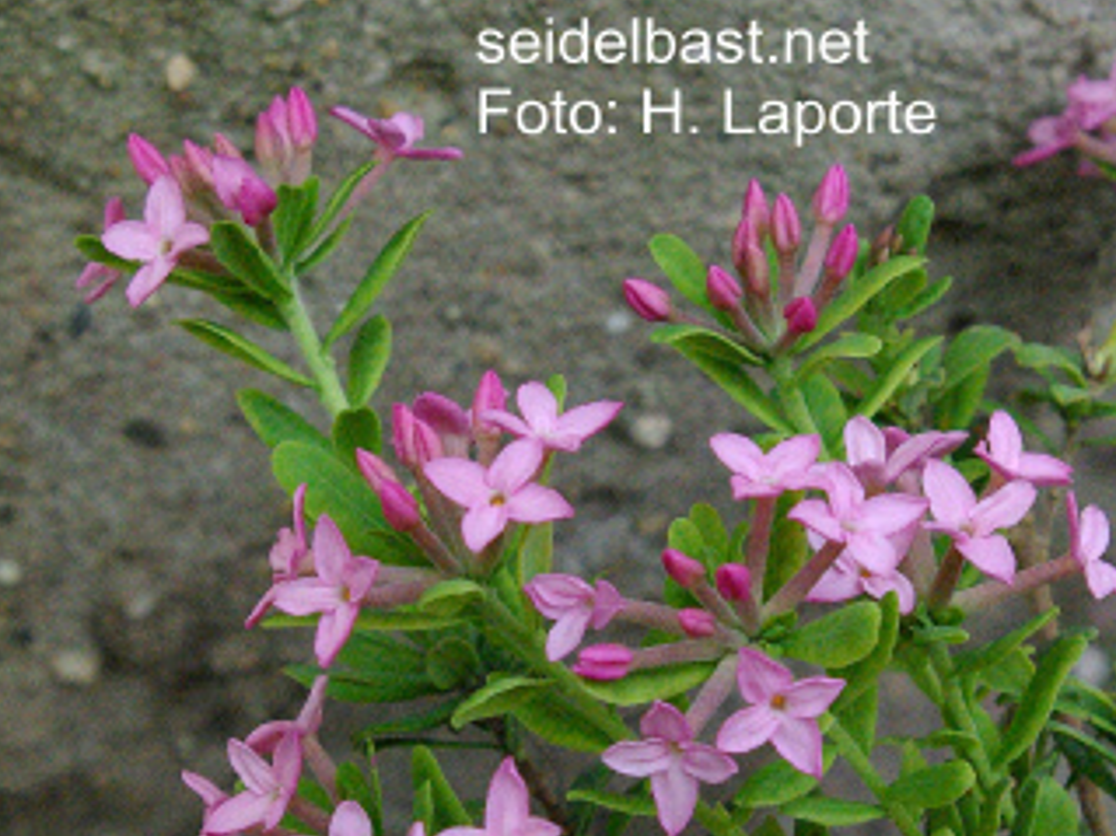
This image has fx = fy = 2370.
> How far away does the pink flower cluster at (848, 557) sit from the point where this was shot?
16.6 cm
